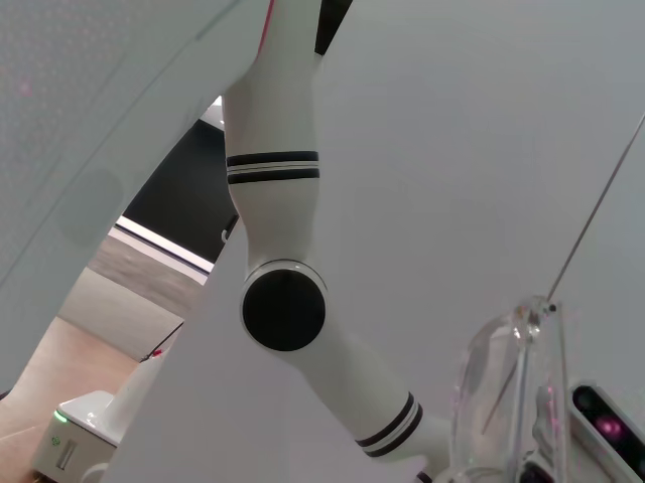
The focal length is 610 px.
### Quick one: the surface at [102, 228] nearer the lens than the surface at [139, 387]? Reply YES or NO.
YES

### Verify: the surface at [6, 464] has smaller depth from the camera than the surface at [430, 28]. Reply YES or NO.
NO

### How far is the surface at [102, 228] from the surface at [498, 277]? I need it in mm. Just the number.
551

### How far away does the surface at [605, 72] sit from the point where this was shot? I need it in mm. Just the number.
750

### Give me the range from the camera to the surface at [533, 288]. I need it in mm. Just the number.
736

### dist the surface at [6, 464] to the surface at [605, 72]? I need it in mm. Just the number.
2166

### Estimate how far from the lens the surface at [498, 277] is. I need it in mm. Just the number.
743

